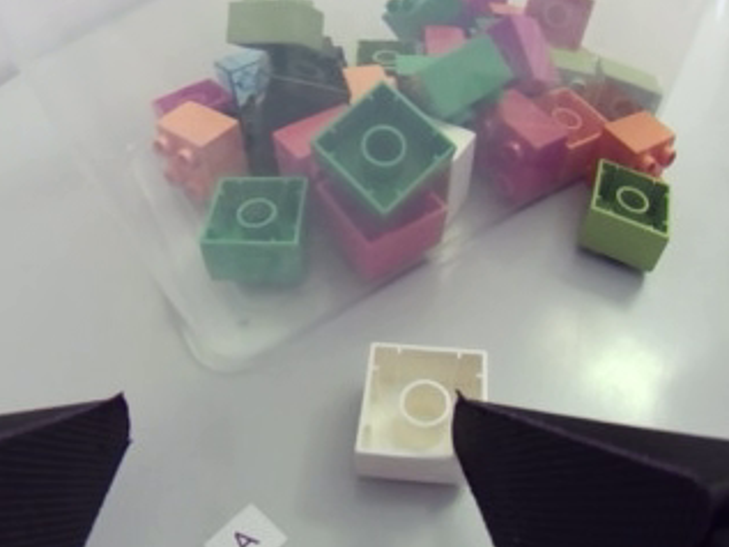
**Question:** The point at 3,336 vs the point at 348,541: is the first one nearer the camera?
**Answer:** no

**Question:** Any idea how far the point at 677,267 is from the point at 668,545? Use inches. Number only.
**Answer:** 6.6

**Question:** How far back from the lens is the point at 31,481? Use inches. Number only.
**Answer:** 2.3

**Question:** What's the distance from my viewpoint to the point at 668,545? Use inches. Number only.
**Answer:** 1.7

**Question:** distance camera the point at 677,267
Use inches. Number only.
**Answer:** 7.1

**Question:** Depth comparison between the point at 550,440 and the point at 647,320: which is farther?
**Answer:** point at 647,320

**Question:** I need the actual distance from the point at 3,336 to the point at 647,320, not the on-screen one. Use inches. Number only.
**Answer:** 9.5

